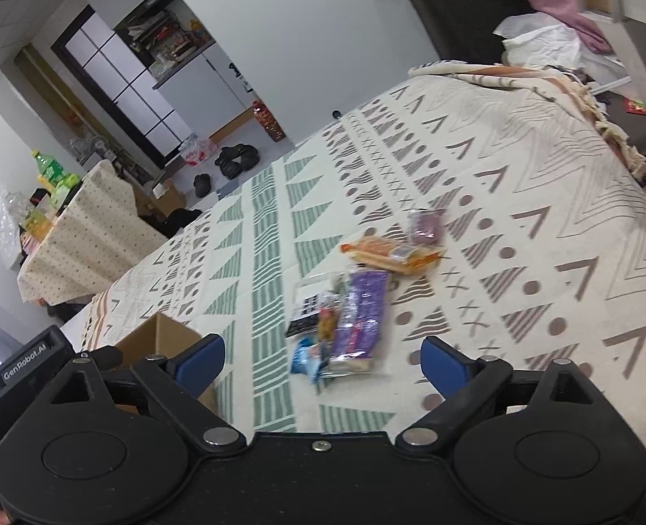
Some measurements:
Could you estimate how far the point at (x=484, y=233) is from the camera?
about 31.6 cm
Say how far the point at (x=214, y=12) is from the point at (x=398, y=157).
about 125.6 cm
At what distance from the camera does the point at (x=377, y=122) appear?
about 55.8 cm
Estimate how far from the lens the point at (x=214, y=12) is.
about 110.6 cm
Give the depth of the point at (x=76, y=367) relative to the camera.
about 7.2 cm
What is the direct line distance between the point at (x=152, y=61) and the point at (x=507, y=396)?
about 339.4 cm
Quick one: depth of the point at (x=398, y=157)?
about 47.3 cm
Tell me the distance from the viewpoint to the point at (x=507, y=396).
about 7.8 cm
